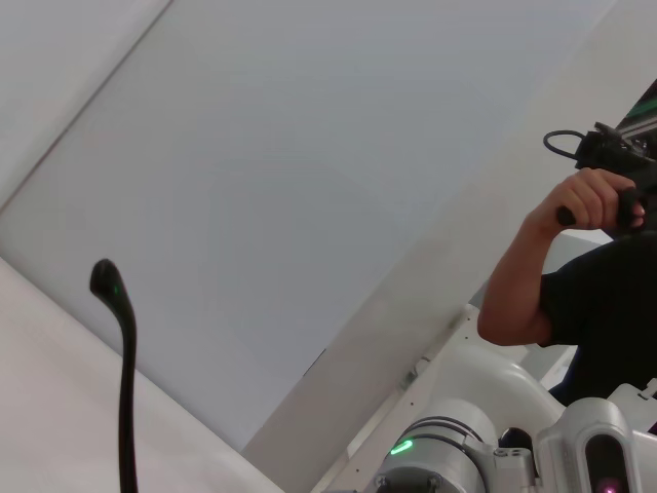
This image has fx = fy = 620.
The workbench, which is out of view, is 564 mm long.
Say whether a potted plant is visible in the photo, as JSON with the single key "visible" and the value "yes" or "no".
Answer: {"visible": "no"}
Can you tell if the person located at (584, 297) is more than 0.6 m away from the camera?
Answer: yes
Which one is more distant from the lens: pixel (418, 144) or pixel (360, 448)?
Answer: pixel (360, 448)
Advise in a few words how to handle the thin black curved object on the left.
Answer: Grip it gently without bending it.
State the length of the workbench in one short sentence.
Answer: The workbench is 564 mm long.
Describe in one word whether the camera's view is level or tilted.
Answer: Tilted
